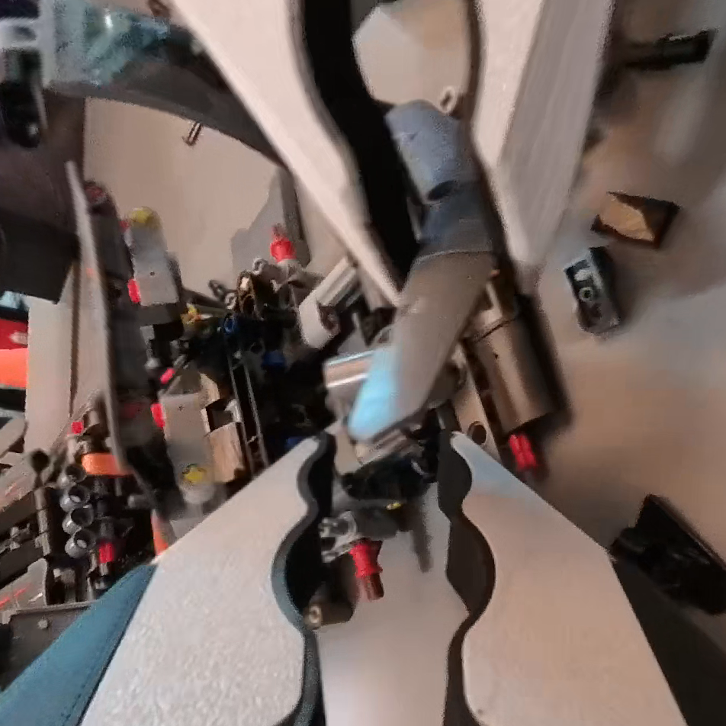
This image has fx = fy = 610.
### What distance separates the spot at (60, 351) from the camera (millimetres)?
~512 millimetres

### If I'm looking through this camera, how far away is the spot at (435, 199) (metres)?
~0.124 metres

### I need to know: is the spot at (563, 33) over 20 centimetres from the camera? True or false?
false

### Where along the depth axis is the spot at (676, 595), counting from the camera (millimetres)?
~102 millimetres

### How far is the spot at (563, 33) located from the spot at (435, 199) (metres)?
~0.043 metres

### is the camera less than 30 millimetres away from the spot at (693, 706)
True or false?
false

